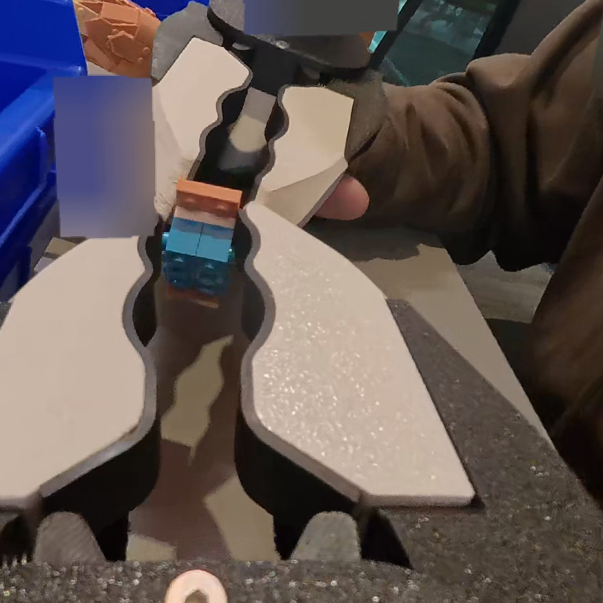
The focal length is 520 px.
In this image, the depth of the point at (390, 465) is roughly 73 millimeters.
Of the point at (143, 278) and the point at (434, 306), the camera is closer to the point at (143, 278).
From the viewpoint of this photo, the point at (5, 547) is 58 millimeters away.
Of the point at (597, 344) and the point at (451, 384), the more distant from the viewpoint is the point at (597, 344).
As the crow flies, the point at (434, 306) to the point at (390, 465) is 294 millimeters.
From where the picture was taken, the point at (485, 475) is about 74 millimeters away.
